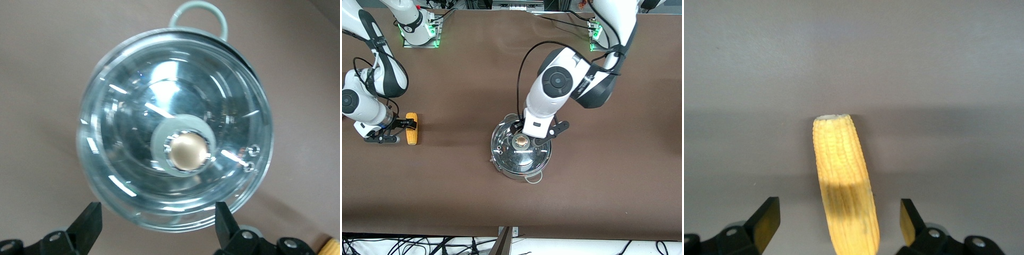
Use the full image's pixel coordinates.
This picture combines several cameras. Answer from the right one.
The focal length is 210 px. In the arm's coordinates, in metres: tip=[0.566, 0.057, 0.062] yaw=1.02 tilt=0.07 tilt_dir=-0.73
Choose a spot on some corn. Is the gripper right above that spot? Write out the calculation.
Corn: at (843, 186)
Spot straight below the gripper: (843, 190)
Error right in the image ≈ 0.000 m
Error up in the image ≈ 0.004 m
Image right, in the arm's axes = (cos(yaw), sin(yaw)) = (cos(1.02), sin(1.02)) = (0.523, 0.852)
Image up, in the arm's axes = (-sin(yaw), cos(yaw)) = (-0.852, 0.523)
Move = error right × image right + error up × image up = 0.000 × (0.523, 0.852) + 0.004 × (-0.852, 0.523) = (-0.003, 0.002) m
Target = tip + move = (0.566, 0.057) + (-0.003, 0.002) = (0.563, 0.059) m
Distance to move = √((-0.003)² + 0.002²) = 0.004 m
Lined up (within 0.02 m)? 0.004 < 0.02, so yes
